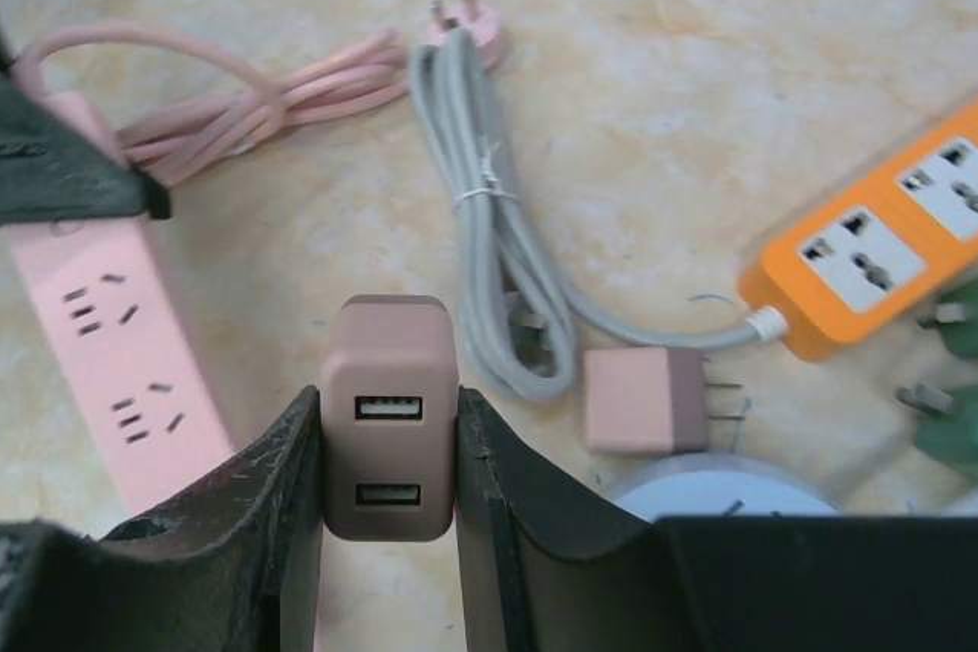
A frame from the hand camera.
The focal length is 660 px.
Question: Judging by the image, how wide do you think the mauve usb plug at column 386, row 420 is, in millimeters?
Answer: 25 millimeters

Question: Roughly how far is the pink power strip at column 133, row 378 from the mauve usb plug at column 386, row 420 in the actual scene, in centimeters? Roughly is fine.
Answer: 14 centimeters

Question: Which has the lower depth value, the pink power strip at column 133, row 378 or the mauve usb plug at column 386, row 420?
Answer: the mauve usb plug

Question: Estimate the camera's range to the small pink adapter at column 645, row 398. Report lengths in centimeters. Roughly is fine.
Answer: 25 centimeters

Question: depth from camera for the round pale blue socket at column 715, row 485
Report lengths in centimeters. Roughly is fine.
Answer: 22 centimeters

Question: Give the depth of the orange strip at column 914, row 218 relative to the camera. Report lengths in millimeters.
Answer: 253 millimeters

